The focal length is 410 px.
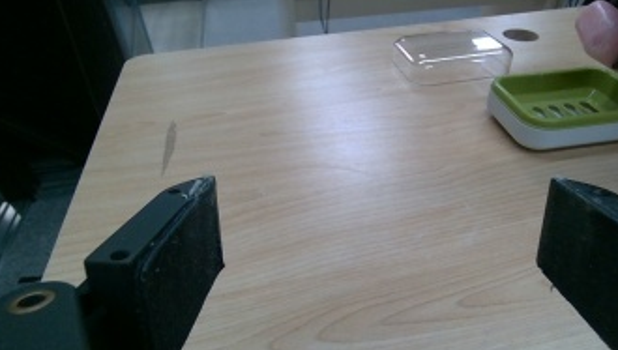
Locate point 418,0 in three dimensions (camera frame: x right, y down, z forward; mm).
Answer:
(454, -717, 1673)

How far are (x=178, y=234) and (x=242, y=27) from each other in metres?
2.84

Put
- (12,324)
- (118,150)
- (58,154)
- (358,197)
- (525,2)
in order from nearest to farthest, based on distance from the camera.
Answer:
(12,324) → (358,197) → (118,150) → (58,154) → (525,2)

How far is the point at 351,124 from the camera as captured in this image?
413 mm

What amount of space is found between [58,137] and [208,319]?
1460mm

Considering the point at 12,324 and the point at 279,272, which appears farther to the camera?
the point at 279,272

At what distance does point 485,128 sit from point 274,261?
0.25m

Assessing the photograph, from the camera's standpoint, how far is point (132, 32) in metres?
1.74

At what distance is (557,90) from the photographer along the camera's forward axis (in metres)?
0.40

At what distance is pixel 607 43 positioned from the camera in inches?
12.07

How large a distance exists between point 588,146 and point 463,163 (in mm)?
121

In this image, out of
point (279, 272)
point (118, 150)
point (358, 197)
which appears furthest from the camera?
point (118, 150)

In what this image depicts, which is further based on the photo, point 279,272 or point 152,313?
point 279,272

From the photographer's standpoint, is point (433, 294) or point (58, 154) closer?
point (433, 294)

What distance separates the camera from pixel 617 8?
0.32 m

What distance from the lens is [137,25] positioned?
1895mm

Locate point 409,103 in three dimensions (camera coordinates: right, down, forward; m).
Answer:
(0.109, -0.076, 0.435)

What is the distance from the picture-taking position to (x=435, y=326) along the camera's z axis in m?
0.23

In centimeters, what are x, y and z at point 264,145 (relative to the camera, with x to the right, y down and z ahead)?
(-4.1, -2.8, 39.6)

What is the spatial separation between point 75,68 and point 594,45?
1397 millimetres

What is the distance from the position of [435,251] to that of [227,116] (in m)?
0.27

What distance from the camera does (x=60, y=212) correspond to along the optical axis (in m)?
1.43

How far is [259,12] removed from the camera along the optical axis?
2.94 metres
